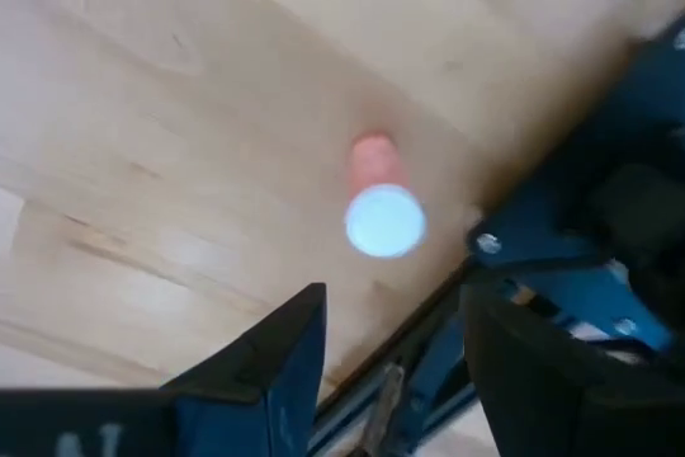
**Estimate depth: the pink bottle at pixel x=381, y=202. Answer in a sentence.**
The pink bottle at pixel x=381, y=202 lies at roughly 13.3 cm from the camera.

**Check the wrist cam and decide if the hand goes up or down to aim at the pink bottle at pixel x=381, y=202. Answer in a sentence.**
To aim directly at the pink bottle at pixel x=381, y=202, the end effector must shift, in its own camera frame, up.

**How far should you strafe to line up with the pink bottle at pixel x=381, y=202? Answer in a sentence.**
The left-right offset of the pink bottle at pixel x=381, y=202 with respect to the end effector is 0.4 cm to the left.

